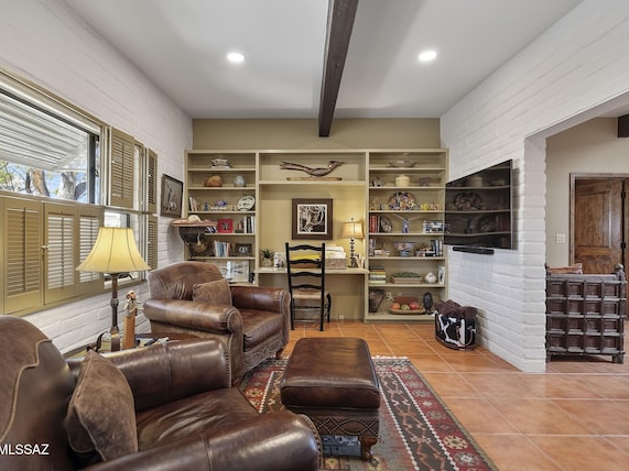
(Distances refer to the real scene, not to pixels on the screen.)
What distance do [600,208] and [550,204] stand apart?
2.63 feet

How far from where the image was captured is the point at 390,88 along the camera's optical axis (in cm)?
363

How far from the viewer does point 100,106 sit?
256 cm

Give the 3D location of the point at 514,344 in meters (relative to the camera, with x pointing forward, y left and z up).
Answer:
(3.01, -1.79, -0.98)

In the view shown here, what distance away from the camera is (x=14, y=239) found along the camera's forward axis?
5.84 feet

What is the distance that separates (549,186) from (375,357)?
3.49 meters

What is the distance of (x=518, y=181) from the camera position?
3.00 meters

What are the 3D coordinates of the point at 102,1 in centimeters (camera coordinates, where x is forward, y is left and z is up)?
(219, 143, 158)

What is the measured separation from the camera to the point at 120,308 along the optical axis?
2.78 metres

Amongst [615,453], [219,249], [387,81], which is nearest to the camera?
[615,453]

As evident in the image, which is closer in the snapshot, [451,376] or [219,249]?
[451,376]

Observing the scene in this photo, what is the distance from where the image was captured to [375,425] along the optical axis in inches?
66.7

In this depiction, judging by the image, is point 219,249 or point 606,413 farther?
point 219,249

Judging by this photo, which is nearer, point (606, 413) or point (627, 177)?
point (606, 413)

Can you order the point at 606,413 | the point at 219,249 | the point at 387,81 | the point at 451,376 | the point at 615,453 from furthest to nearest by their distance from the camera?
the point at 219,249
the point at 387,81
the point at 451,376
the point at 606,413
the point at 615,453

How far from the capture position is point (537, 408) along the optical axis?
7.48ft

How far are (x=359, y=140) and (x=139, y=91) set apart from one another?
2696 millimetres

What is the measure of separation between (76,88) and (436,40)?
9.08ft

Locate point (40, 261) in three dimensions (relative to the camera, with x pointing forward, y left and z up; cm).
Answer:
(196, 167, -16)

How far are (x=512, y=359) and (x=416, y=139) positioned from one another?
2905 millimetres

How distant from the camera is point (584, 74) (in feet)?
7.63

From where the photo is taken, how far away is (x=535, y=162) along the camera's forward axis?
2.93m

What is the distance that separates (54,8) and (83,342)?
226cm
